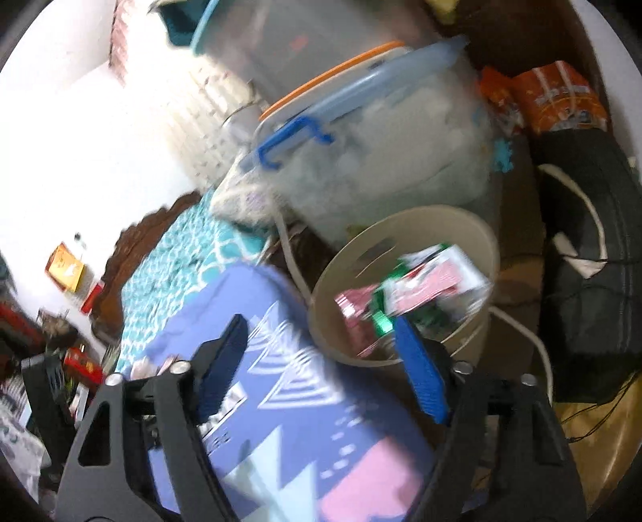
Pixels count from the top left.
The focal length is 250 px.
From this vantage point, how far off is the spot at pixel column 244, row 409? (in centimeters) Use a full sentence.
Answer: From the viewpoint of this photo, the spot at pixel column 244, row 409 is 21.3 centimeters away.
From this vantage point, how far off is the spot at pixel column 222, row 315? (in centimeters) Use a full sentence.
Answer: From the viewpoint of this photo, the spot at pixel column 222, row 315 is 42.9 centimeters away.
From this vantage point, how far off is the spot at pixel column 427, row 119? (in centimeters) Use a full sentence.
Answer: From the viewpoint of this photo, the spot at pixel column 427, row 119 is 23.7 centimeters away.
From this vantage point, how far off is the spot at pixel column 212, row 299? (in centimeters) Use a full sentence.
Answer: From the viewpoint of this photo, the spot at pixel column 212, row 299 is 51.3 centimeters away.
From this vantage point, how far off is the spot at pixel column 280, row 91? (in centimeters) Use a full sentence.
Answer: From the viewpoint of this photo, the spot at pixel column 280, row 91 is 37.4 centimeters away.
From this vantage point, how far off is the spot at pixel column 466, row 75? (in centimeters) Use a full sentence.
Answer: From the viewpoint of this photo, the spot at pixel column 466, row 75 is 28.2 centimeters away.
